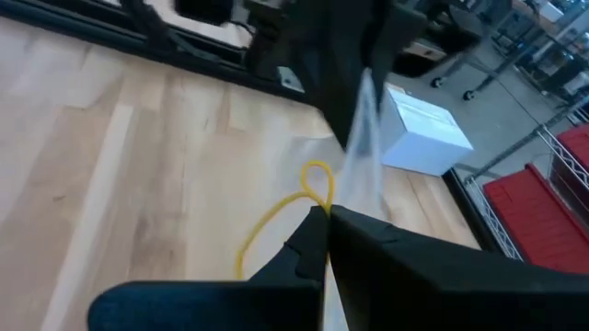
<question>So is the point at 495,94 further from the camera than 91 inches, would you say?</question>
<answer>Yes.</answer>
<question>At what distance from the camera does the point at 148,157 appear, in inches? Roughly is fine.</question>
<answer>12</answer>
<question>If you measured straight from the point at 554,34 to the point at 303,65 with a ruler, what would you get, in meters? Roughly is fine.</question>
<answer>4.00</answer>
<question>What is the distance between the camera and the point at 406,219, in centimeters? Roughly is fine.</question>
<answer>44</answer>
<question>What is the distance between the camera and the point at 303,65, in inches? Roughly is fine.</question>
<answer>7</answer>
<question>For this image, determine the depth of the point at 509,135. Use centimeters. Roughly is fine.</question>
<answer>336</answer>
